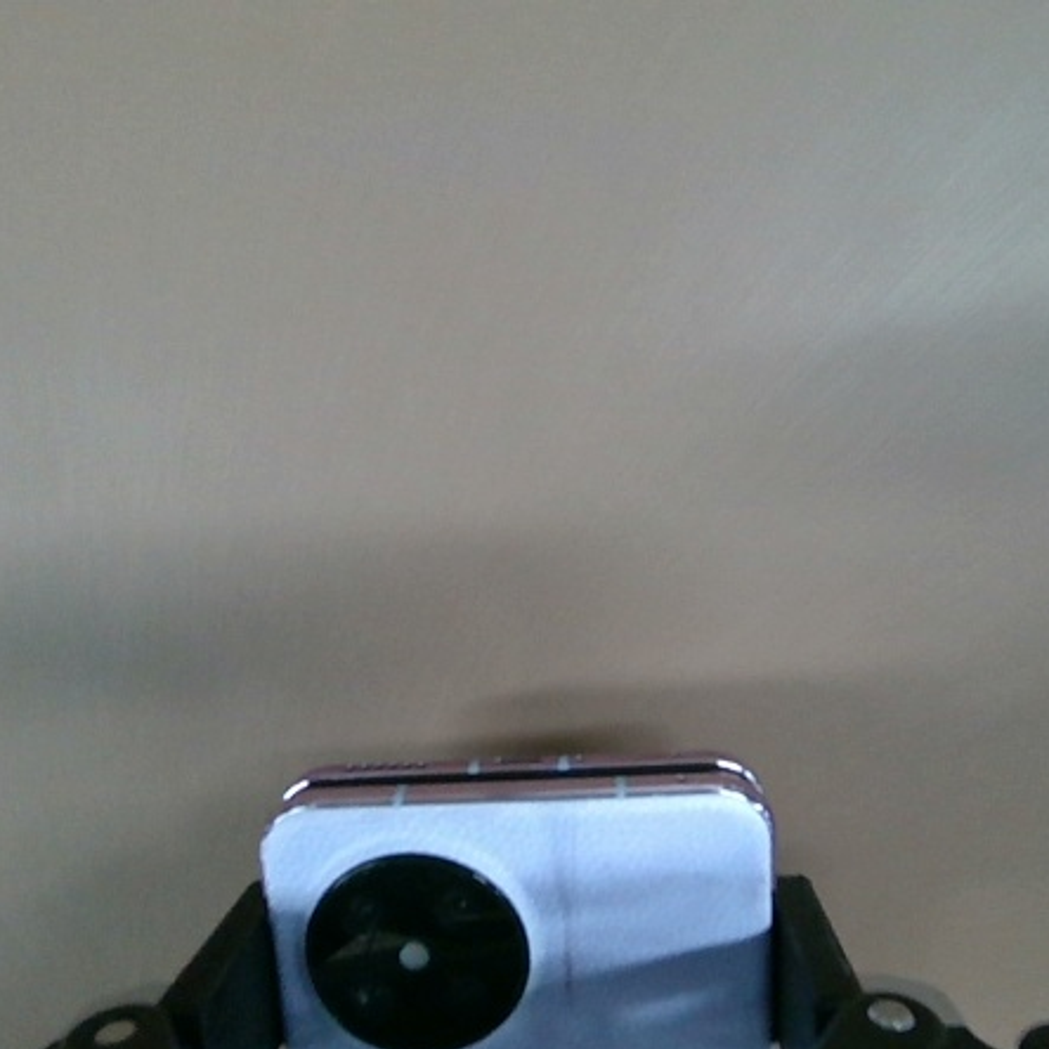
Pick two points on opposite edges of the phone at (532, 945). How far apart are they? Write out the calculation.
Actual size ≈ 7.1 cm
Opposite edges: (276, 952), (768, 940)
Size in the image = √((768 - 276)² + (952 - 940)²) = 492 px
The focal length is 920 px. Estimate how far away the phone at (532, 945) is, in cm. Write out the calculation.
Depth = focal length · actual size / size in the image = 920 · 7.1 / 492 = 13.3 cm
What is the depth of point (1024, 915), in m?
0.186
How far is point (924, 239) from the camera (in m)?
0.169
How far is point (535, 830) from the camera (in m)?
0.127
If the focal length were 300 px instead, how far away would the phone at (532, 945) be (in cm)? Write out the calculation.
Depth = focal length · actual size / size in the image = 300 · 7.1 / 492 = 4.3 cm
